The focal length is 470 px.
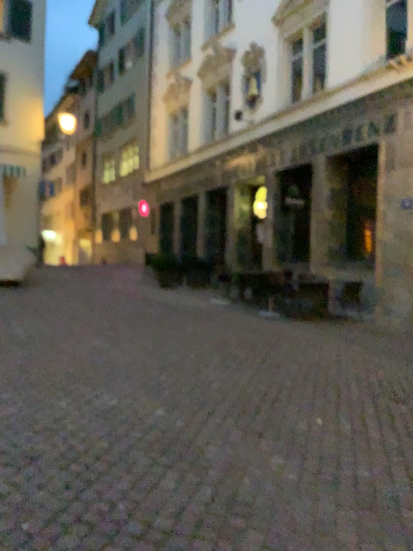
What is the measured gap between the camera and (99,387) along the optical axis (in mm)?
3928

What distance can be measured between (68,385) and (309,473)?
6.90ft

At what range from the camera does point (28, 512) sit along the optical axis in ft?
7.15

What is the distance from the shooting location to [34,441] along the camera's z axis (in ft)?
9.43

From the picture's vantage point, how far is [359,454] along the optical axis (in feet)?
10.2

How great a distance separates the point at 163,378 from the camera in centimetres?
433

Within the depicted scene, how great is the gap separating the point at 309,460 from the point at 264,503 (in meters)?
0.63

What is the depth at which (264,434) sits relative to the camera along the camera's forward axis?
3.31 meters

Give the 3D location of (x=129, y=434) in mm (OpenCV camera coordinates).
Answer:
(-510, 1101, 3100)

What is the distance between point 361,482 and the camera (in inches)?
108

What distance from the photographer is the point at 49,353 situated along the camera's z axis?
187 inches

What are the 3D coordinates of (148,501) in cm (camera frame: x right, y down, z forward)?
(-29, 118, 236)

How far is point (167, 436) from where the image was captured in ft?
10.3

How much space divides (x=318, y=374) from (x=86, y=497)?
10.3 ft

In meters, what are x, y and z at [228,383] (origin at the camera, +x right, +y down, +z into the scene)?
(0.21, 1.07, 4.40)
